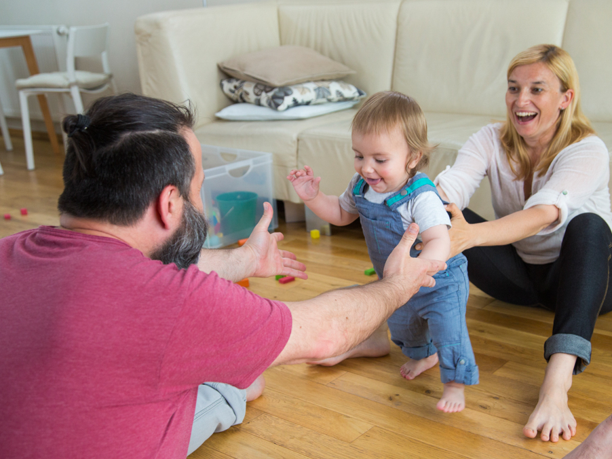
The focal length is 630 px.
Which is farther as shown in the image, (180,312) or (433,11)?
(433,11)

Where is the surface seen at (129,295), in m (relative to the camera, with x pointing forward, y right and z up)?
(0.75, -0.21, -0.08)

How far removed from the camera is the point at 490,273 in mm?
1778

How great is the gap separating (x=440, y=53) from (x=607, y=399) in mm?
1729

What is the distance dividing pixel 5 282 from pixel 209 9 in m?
2.48

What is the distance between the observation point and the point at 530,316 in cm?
189

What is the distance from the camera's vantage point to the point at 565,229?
1.66 m

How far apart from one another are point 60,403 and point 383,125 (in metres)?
0.91

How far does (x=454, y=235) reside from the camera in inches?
55.9

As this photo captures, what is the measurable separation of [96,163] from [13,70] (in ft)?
16.2

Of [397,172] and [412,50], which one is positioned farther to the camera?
[412,50]

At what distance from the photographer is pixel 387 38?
9.58ft

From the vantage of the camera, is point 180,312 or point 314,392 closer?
point 180,312

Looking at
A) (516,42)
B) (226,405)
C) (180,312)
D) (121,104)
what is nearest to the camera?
(180,312)

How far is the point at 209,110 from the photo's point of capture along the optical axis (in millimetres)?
3026

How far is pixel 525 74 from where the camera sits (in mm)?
1653

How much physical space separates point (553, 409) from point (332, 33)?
7.36ft

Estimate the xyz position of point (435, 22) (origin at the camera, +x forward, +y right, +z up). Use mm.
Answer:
(2736, 560, 891)

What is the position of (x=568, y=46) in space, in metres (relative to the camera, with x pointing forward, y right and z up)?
(2.41, 1.00, 0.70)

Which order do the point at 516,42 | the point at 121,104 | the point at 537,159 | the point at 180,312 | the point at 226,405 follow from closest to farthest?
the point at 180,312 < the point at 121,104 < the point at 226,405 < the point at 537,159 < the point at 516,42

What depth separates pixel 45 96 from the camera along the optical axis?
181 inches

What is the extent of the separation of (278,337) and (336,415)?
661 millimetres

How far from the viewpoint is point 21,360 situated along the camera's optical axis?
0.72m
